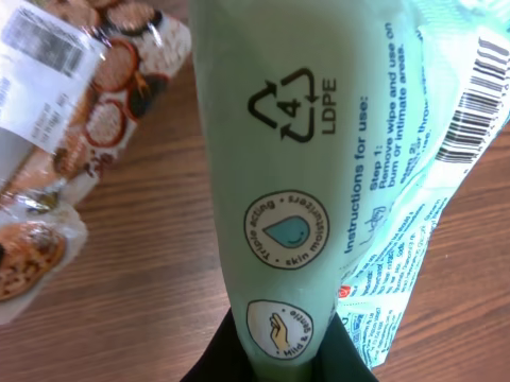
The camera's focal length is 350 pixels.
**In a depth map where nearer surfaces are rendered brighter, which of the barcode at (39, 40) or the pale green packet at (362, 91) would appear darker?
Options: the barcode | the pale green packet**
the barcode

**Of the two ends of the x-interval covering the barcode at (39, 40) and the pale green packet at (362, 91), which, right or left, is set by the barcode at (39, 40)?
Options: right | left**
left

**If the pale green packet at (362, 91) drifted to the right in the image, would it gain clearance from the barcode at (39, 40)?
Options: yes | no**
yes

